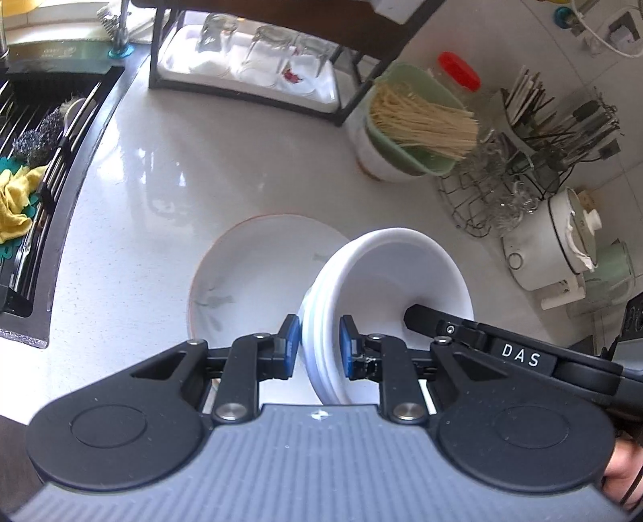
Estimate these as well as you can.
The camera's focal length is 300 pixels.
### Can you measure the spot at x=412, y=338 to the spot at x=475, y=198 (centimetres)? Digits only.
47.1

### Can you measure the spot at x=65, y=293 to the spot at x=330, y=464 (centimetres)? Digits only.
28.9

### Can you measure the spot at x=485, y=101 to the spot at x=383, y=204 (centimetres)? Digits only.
35.8

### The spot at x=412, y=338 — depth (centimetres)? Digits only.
20.1

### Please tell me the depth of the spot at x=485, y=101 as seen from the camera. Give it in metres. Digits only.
0.498

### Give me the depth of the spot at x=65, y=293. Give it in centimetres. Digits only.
20.5

